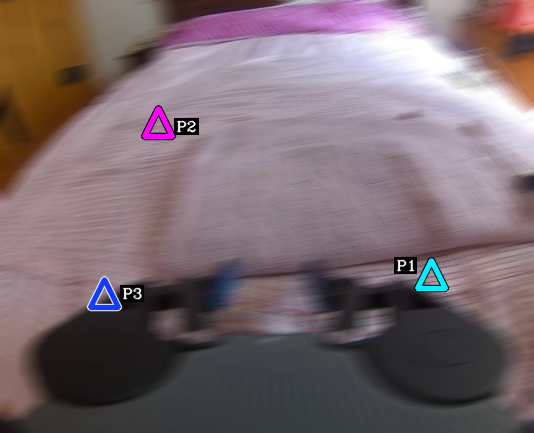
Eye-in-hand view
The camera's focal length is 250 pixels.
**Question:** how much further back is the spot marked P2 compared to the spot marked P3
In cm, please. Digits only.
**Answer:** 23.6

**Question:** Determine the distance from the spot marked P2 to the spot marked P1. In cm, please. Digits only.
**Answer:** 46.5

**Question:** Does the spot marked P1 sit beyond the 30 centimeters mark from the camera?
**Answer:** No

